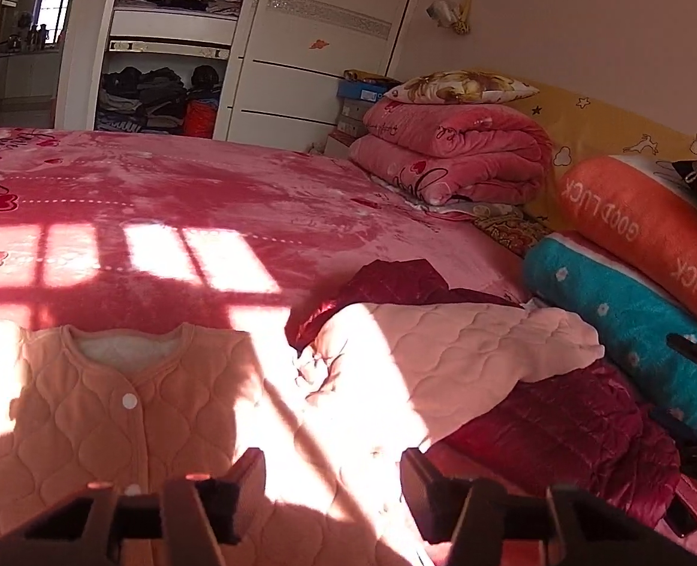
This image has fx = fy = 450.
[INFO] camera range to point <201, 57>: 6.7 feet
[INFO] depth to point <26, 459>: 0.8 feet
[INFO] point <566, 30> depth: 4.2 feet
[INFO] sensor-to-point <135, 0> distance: 5.8 feet
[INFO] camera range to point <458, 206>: 3.9 feet
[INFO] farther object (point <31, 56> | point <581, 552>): Point <31, 56>
